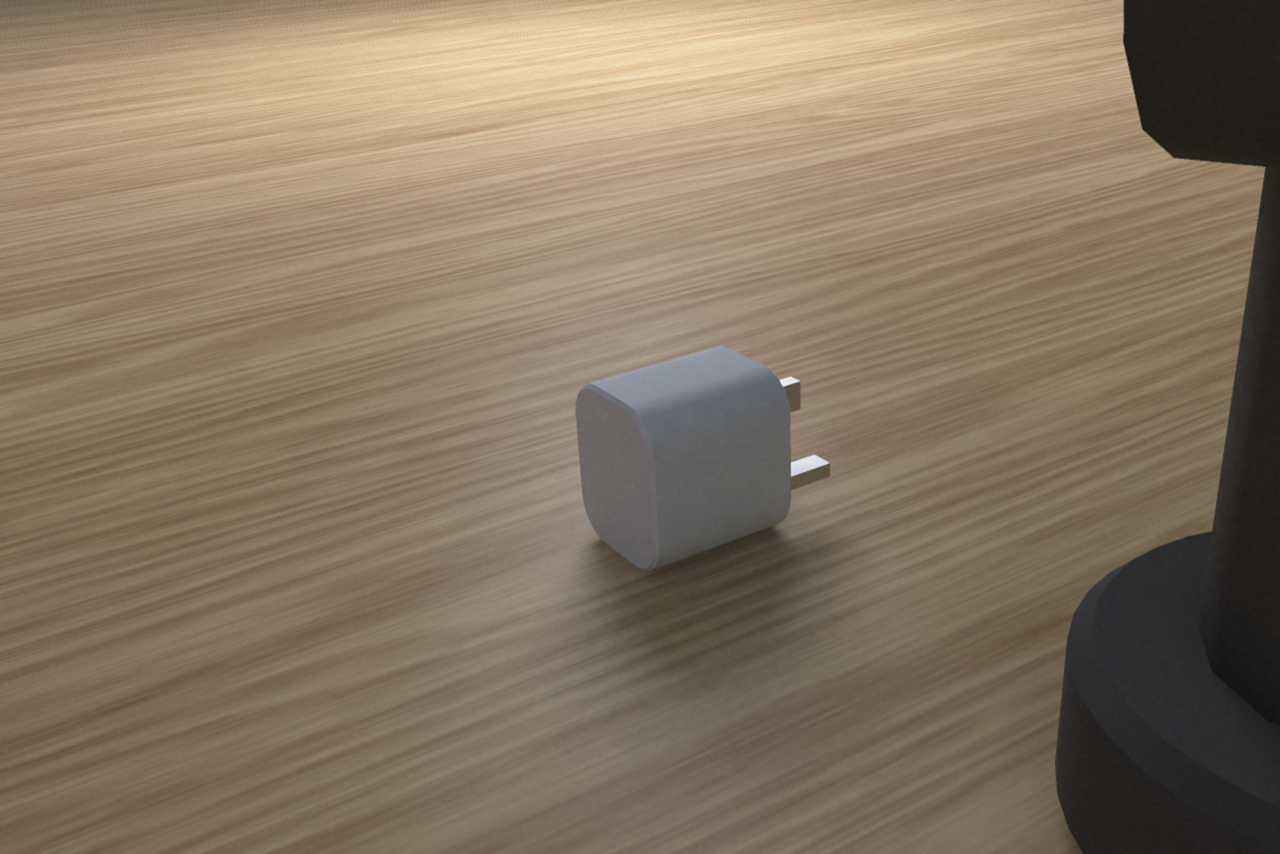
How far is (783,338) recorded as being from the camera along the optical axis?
1.499 ft

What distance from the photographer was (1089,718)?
20.8cm

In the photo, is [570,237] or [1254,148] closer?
[1254,148]

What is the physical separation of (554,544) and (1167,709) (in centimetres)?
16.7

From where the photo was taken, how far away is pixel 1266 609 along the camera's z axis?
0.633 feet

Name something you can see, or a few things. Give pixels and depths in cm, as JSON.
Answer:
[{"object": "charger", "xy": [688, 455], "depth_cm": 30.0}]

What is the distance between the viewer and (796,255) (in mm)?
547

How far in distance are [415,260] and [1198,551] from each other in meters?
0.400

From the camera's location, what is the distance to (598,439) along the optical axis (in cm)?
31.5

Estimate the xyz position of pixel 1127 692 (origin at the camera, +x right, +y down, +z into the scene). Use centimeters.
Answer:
(7.8, 4.2, 20.5)

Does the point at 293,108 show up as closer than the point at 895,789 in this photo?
No

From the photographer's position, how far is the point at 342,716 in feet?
0.881

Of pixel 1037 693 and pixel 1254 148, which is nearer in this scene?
pixel 1254 148

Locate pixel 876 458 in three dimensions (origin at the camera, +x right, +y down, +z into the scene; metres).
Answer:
(0.067, 0.009, 0.365)

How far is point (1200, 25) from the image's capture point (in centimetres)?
16.0

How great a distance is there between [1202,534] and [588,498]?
14.7 centimetres

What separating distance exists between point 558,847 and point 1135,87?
15.7 cm

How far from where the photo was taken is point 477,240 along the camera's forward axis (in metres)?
0.596
